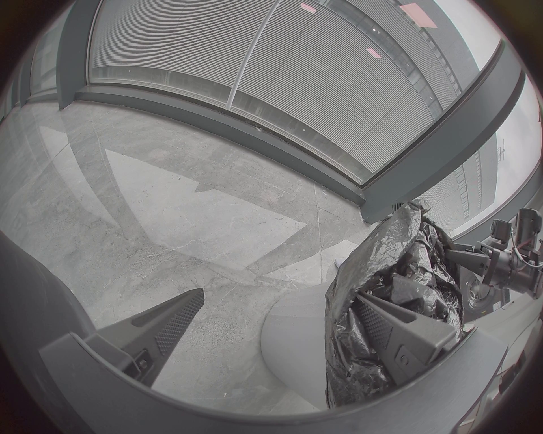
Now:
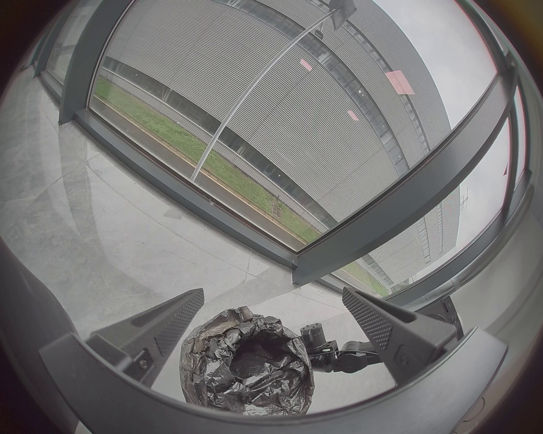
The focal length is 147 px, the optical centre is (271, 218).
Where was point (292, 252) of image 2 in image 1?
[356, 186]
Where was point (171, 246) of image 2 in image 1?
[220, 178]
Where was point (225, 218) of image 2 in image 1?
[279, 144]
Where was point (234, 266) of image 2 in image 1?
[301, 199]
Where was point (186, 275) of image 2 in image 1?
[246, 211]
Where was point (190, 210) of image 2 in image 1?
[233, 139]
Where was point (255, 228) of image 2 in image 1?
[314, 157]
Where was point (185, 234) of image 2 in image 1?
[234, 165]
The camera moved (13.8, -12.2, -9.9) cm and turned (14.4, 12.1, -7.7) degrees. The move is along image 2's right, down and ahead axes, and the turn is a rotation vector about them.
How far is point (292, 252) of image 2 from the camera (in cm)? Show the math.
Same point in image 1: (356, 186)
Lens distortion: too large to triangulate
Estimated depth ≈ 75.7 cm
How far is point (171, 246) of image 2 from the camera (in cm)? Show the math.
Same point in image 1: (220, 178)
Lens distortion: too large to triangulate
Estimated depth ≈ 41.2 cm
